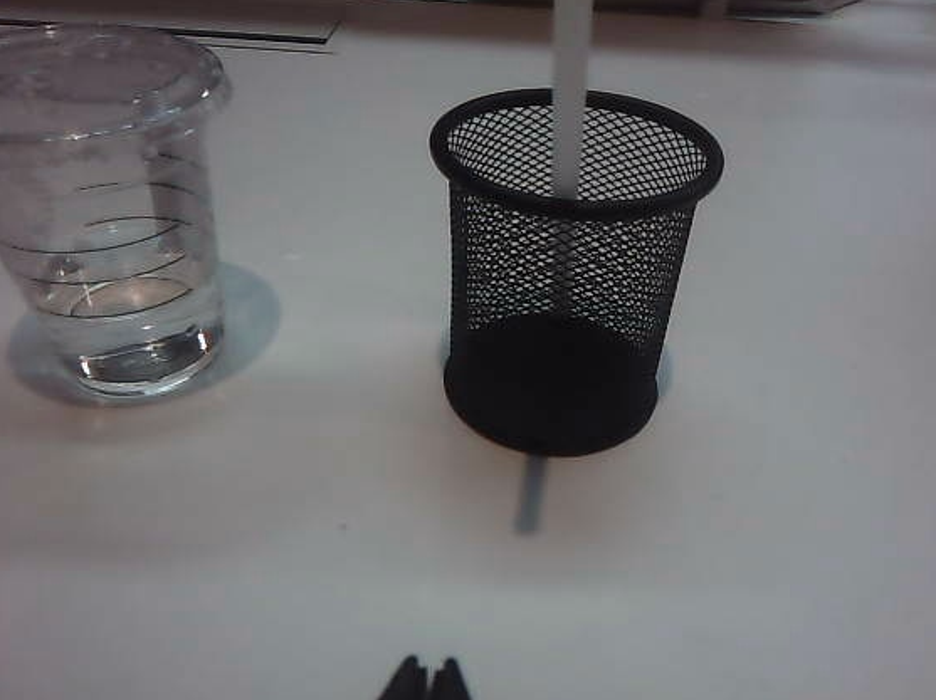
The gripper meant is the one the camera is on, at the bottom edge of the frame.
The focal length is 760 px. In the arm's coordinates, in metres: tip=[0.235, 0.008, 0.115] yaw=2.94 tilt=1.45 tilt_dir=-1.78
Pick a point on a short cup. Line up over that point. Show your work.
Short cup: at (106, 212)
Spot straight below the gripper: below the image
Gap right in the image ≈ -0.112 m
Gap up in the image ≈ 0.159 m
Image right, in the arm's axes = (cos(yaw), sin(yaw)) = (cos(2.94), sin(2.94)) = (-0.980, 0.200)
Image up, in the arm's axes = (-sin(yaw), cos(yaw)) = (-0.200, -0.980)
Move = gap right × image right + gap up × image up = -0.112 × (-0.980, 0.200) + 0.159 × (-0.200, -0.980) = (0.078, -0.178) m
Goal = tip + move = (0.235, 0.008) + (0.078, -0.178) = (0.313, -0.170) m
Length of the move = √(0.078² + (-0.178)²) = 0.194 m
Lined up to begin with (within 0.02 m)? 0.194 ≥ 0.02, so no
